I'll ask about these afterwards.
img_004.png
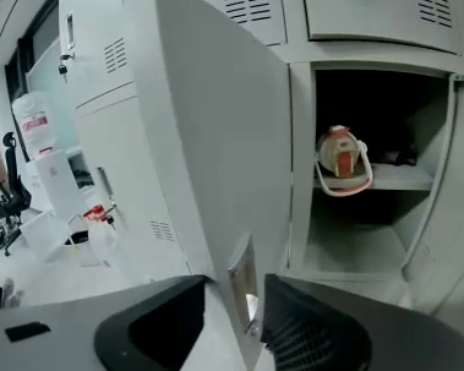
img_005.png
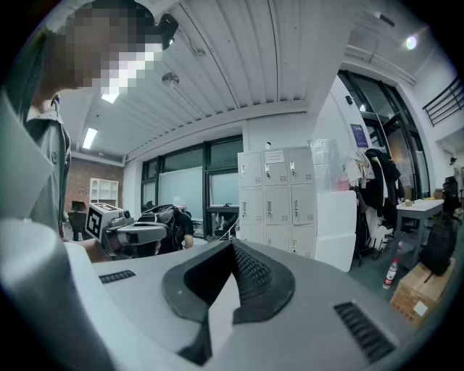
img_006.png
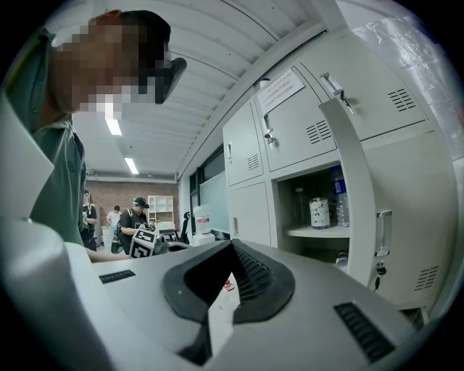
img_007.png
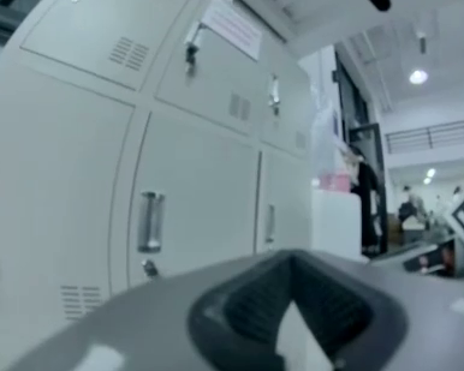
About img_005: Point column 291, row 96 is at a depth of 143.9 cm.
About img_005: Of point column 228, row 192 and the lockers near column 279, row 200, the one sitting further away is point column 228, row 192.
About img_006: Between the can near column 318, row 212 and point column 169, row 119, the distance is 242.7 cm.
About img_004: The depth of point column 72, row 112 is 41.7 cm.
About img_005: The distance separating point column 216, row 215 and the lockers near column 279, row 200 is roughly 153.4 cm.
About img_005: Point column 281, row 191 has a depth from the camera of 117.2 cm.
